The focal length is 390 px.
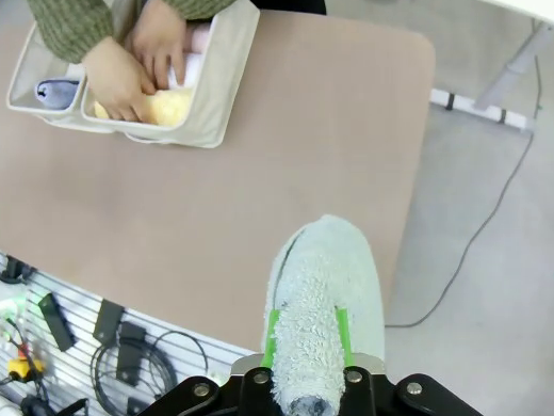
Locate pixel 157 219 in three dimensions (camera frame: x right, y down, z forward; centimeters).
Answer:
(-21.6, 1.9, 67.5)

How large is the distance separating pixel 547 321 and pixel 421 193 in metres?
0.780

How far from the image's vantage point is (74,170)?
0.729 meters

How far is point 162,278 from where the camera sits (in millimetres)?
665

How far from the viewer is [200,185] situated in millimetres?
661

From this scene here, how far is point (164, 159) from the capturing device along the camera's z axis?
681 millimetres

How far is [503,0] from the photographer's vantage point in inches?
22.78

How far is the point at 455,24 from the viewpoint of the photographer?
1.468m

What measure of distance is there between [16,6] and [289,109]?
2.761m

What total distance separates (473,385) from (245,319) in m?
1.238

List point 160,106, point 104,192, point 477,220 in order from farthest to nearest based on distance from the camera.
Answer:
1. point 477,220
2. point 104,192
3. point 160,106

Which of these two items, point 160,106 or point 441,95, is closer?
point 160,106

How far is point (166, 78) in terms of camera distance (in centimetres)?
57.3

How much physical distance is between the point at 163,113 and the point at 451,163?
4.015 feet

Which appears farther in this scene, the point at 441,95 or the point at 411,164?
the point at 441,95

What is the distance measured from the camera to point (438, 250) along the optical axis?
141.8 cm

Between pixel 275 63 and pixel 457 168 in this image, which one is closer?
pixel 275 63

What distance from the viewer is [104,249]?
69.8cm

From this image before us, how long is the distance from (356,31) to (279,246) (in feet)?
1.295

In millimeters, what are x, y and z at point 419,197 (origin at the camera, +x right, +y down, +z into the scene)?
(558, -44, 1453)

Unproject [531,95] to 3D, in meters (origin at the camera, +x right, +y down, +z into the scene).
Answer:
(1.081, -0.503, 1.367)

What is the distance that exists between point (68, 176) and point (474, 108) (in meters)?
1.441

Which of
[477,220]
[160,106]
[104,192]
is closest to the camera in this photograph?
[160,106]
